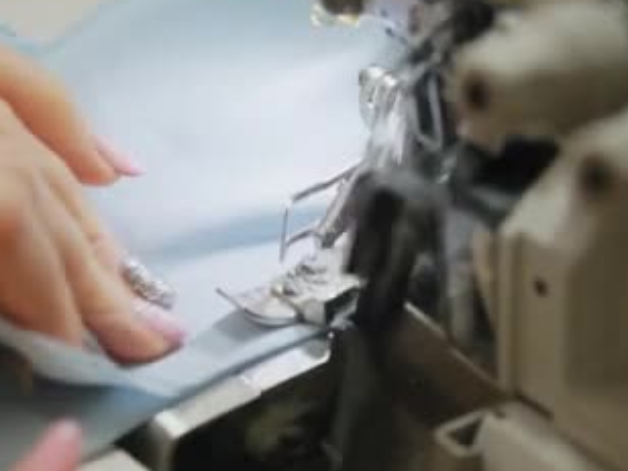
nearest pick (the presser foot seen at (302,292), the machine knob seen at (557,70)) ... machine knob
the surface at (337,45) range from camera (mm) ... 577
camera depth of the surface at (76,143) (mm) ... 516
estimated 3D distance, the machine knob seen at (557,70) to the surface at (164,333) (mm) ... 128
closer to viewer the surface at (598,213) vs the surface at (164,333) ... surface at (598,213)
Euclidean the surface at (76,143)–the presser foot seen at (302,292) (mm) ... 63
